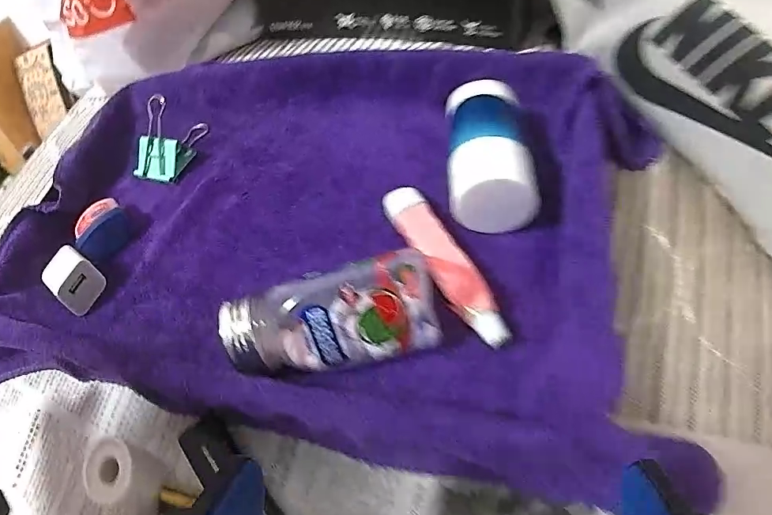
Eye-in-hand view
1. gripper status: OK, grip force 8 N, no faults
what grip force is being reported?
8 N
2. I'm wondering how far the white charger plug located at (x=75, y=281) is from the pink tube located at (x=445, y=259). Tell me briefly.
Just about 199 millimetres.
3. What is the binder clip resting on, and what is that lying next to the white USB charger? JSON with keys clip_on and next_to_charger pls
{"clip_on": "purple cloth", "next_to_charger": "small blue object with a pinkish-red top"}
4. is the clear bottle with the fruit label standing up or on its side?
It's lying on its side.
5. Estimate the blue-and-white bottle located at (x=490, y=157)'s real width, not how big it looks in the image. Tell me briefly.
37 millimetres
6. Report the point-to-point distance between the object located at (x=99, y=220) and the blue-and-white bottle located at (x=490, y=157). Tell me briefly.
I get 220 millimetres.
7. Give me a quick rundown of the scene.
A purple cloth is spread out with a few small items on it, including bottles, a pink tube, a binder clip and a USB charger. Around it there's a bag with a Nike logo, a white plastic bag and a dark box, plus a white roll near the bottom left.
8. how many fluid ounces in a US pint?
16 US fl oz
